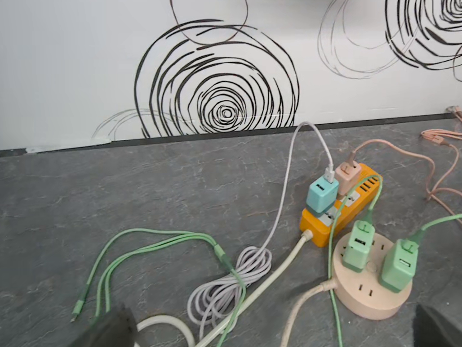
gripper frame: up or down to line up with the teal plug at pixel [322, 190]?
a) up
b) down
b)
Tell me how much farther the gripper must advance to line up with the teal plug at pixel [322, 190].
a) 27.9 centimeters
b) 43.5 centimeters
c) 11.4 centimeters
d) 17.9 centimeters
a)
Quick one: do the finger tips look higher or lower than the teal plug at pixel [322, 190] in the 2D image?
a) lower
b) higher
a)
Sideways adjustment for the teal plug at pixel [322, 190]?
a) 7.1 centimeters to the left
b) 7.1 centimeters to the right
b)
